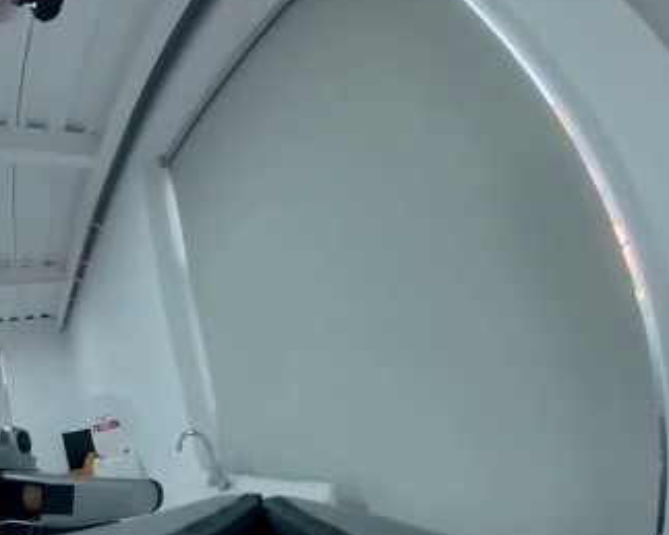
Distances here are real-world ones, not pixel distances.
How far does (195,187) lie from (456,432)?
1.538 metres

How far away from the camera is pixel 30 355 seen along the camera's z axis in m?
3.000

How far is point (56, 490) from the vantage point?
0.107 m

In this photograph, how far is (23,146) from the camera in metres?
1.270

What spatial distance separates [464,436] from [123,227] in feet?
6.933

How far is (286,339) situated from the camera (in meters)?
1.097

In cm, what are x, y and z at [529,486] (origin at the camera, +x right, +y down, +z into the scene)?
(50.5, 48.5, 61.4)

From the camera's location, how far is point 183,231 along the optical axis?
1582 mm

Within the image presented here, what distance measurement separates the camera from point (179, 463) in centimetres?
125.7

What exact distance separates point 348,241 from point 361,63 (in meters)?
0.583

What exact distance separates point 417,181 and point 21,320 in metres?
5.259

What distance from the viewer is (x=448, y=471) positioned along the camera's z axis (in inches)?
28.71

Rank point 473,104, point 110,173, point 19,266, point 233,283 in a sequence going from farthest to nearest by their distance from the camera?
point 19,266 → point 110,173 → point 233,283 → point 473,104

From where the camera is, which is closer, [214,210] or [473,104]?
[473,104]

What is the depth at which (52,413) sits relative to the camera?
2882mm

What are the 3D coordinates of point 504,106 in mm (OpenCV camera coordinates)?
(424, -401, 752)

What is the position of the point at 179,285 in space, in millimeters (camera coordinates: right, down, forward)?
(-790, 67, 1480)

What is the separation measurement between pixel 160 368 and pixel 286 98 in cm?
138.3

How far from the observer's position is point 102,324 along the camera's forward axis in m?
2.105

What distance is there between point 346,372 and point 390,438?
239 mm

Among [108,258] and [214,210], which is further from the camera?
[108,258]

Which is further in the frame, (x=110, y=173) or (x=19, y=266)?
(x=19, y=266)

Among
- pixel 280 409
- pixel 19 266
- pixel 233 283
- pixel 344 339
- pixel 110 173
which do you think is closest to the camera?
pixel 344 339
